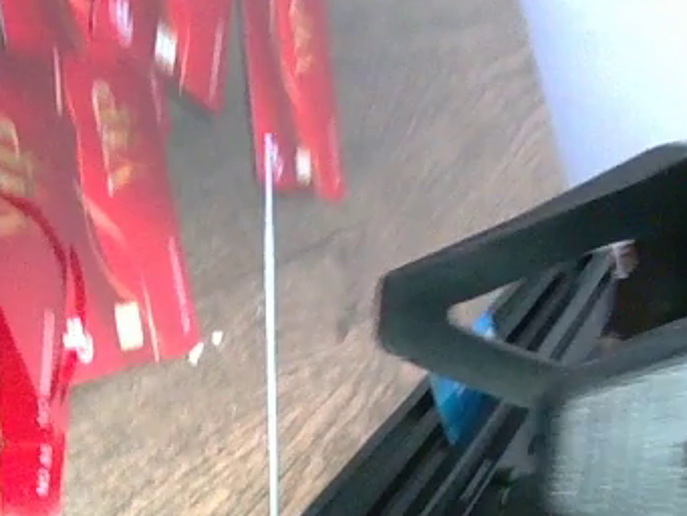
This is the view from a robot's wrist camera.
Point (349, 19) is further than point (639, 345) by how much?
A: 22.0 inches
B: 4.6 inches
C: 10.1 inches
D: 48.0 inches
C

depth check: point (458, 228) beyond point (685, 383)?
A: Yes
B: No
A

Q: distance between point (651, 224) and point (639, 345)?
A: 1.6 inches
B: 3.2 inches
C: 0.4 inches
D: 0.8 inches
B

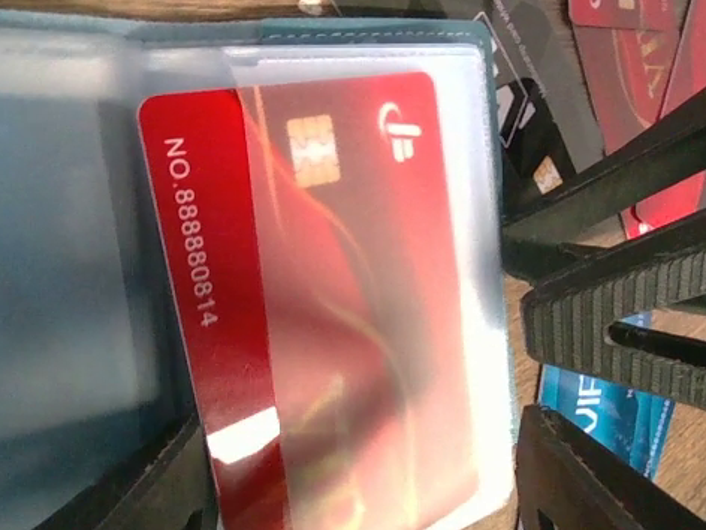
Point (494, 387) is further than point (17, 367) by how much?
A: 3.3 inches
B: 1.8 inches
B

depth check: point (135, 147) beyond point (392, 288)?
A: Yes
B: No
B

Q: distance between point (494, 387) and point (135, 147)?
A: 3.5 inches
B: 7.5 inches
A

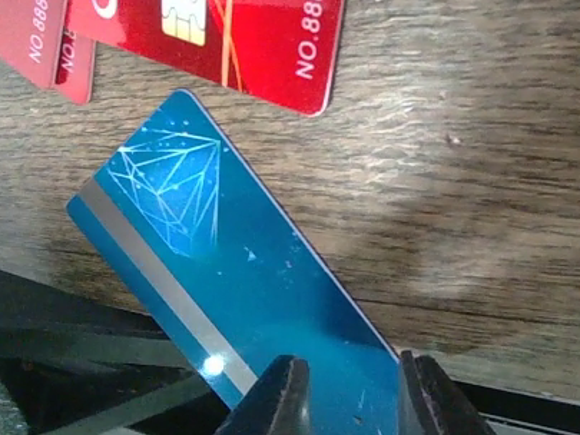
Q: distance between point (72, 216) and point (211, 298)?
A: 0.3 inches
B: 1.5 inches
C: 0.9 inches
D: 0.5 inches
B

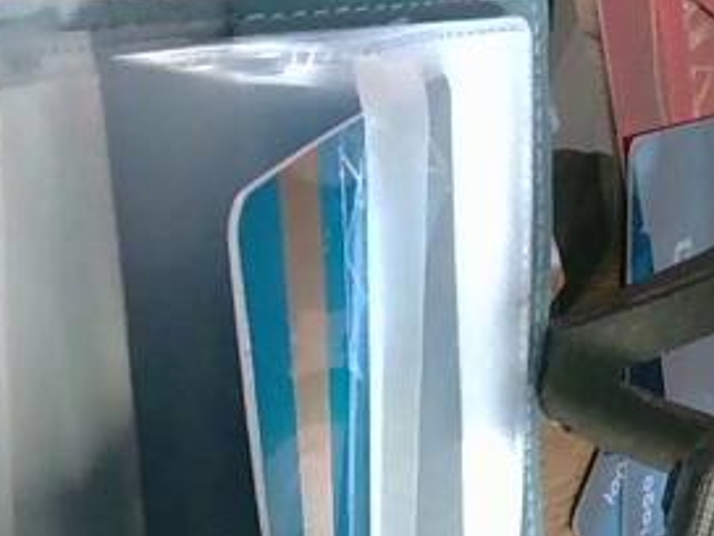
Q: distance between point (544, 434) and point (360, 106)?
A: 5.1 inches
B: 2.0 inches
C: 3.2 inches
C

